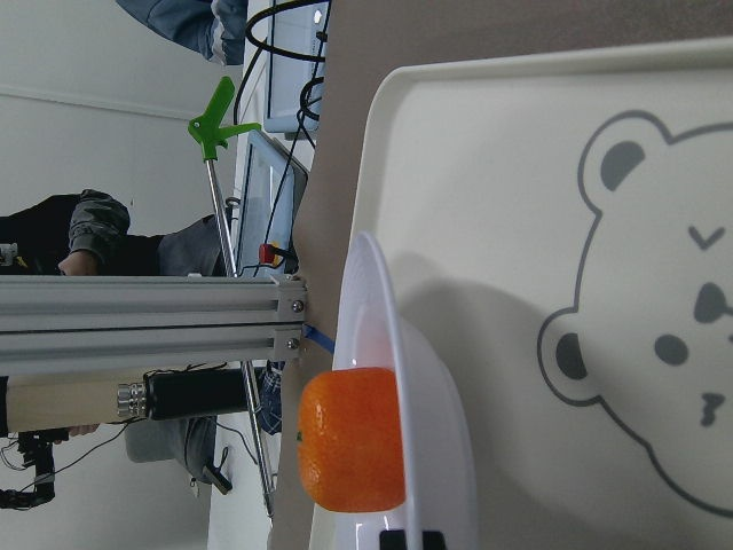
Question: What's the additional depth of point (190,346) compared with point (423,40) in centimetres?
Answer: 10.6 cm.

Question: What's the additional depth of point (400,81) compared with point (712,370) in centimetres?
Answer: 14.2 cm.

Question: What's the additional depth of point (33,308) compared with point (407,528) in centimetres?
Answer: 20.6 cm.

